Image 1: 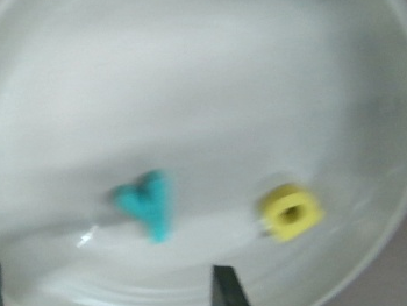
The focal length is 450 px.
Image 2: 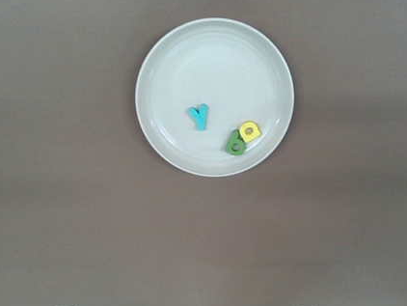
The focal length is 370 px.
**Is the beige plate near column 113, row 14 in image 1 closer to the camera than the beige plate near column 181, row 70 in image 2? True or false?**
True

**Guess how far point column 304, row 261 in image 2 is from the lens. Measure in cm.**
57.4 centimetres

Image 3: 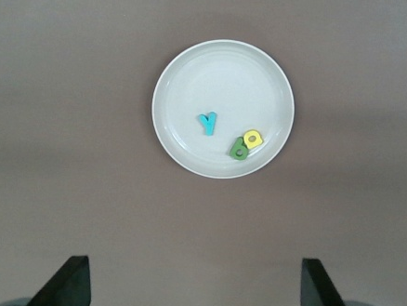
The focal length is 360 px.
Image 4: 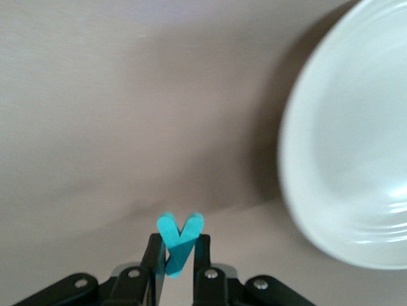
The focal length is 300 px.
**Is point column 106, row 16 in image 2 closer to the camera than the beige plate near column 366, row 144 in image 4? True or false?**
False

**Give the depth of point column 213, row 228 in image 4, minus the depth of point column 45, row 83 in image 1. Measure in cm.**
5.1 centimetres

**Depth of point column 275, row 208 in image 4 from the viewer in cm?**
21.6 centimetres

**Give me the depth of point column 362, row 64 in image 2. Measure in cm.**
47.9 centimetres

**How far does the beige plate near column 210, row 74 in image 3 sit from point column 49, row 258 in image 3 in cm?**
40.7 centimetres

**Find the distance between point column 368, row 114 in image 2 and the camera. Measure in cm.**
49.9 centimetres

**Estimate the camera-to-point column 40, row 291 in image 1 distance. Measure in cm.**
19.8 centimetres

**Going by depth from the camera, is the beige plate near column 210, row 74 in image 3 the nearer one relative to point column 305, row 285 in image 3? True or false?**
False

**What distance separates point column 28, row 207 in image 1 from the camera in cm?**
18.7 centimetres

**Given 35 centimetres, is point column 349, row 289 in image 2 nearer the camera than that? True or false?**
False

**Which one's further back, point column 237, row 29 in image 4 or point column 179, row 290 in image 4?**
Point column 179, row 290 in image 4

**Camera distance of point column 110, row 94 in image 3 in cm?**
52.1 centimetres

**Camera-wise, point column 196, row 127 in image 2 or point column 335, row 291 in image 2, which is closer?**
Point column 196, row 127 in image 2

